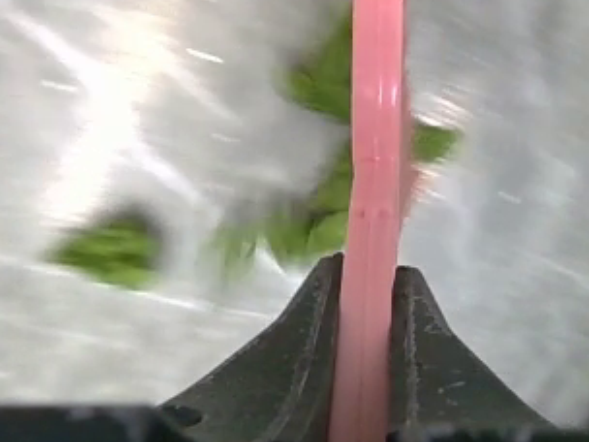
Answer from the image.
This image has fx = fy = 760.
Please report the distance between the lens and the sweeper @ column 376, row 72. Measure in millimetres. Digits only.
146
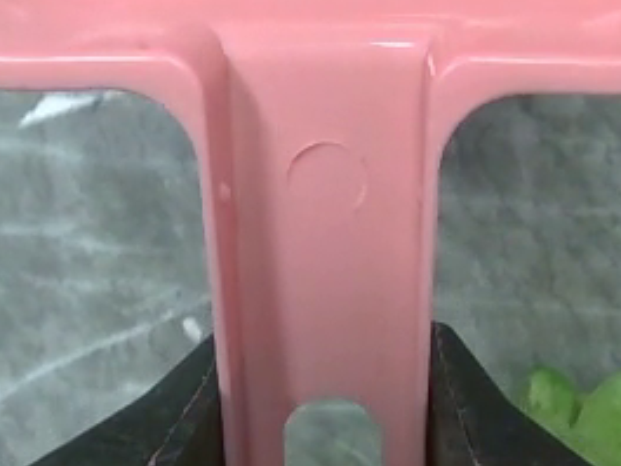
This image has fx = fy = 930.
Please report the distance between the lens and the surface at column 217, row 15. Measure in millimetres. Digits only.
113
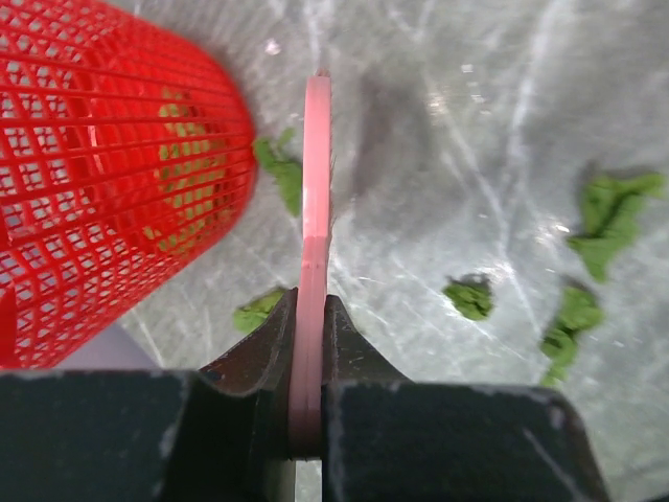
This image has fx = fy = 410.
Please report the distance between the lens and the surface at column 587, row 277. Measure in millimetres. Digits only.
268
